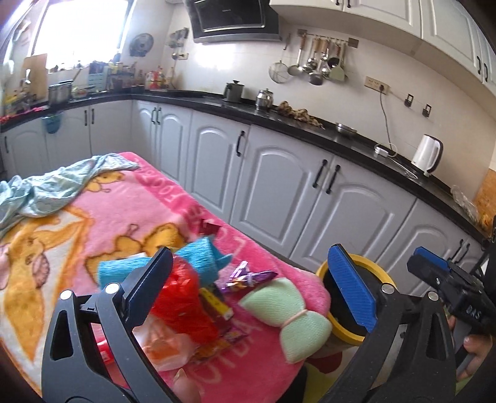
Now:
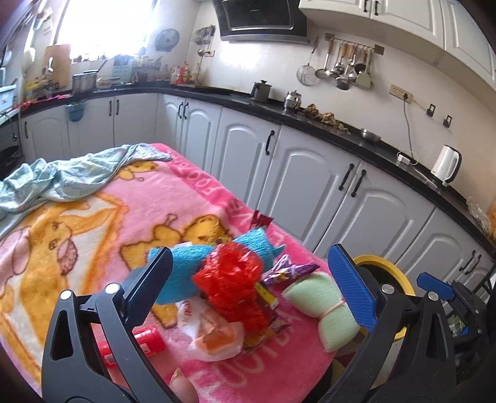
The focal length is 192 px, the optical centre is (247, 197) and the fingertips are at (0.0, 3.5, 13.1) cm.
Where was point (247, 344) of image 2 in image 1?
[201, 354]
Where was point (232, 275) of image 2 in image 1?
[166, 288]
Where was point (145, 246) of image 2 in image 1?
[108, 257]
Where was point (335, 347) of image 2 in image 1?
[298, 359]
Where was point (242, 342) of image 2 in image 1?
[189, 353]
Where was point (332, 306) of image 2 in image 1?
[292, 316]
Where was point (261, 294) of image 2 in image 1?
[212, 305]
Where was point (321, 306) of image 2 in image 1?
[281, 316]
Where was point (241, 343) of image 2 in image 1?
[186, 355]
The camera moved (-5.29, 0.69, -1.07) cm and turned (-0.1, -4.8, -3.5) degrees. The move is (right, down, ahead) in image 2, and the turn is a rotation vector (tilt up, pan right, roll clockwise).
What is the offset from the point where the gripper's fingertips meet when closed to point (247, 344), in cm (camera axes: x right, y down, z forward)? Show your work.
Same point in image 1: (201, 354)
Lens distortion: too large to triangulate
Depth ≈ 18.5 cm
Right of the camera ≈ 0.0 cm
Down from the camera ≈ 18.1 cm
From the fingertips = (right, down, depth) − fingertips = (0.0, 18.1, 18.5) − (0.0, 3.5, 13.1) = (0.0, 14.6, 5.4) cm
If I closed now, would that point be between the fingertips? no
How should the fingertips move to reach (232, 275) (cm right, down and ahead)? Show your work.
Same point in image 1: (166, 288)
Lens distortion: too large to triangulate
Depth ≈ 16.2 cm
Right of the camera ≈ -1.4 cm
Down from the camera ≈ 7.0 cm
From the fingertips = (right, down, depth) − fingertips = (-1.4, 7.0, 16.2) − (0.0, 3.5, 13.1) = (-1.4, 3.5, 3.1) cm
If I closed now, would that point be between the fingertips? no
